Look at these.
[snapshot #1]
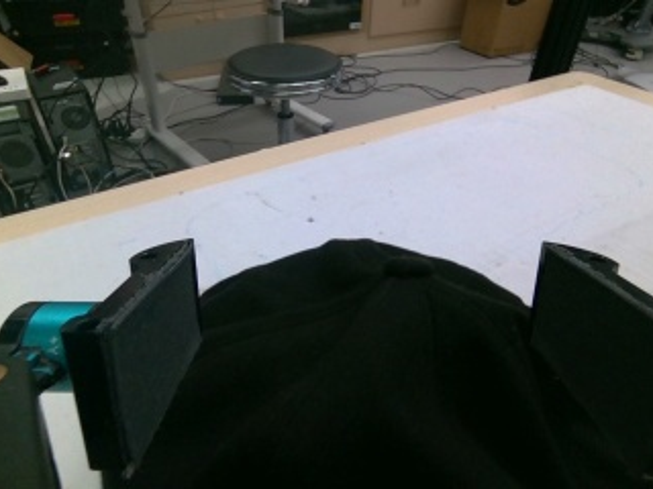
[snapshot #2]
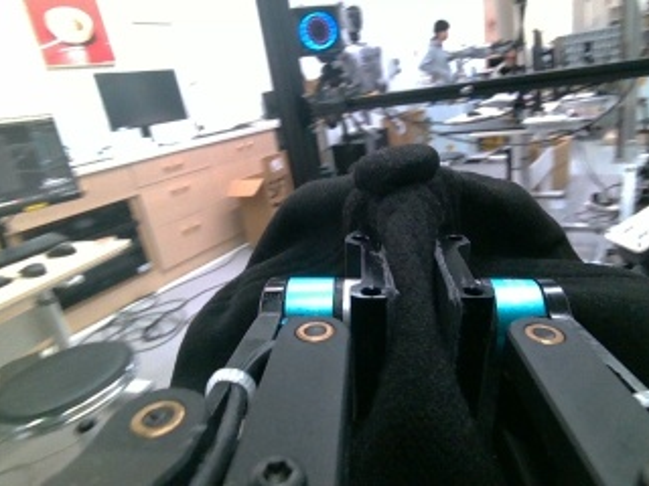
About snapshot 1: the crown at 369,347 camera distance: 12.7 centimetres.
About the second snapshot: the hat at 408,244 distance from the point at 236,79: 392.5 centimetres.
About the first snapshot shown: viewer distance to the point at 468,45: 300.7 centimetres.
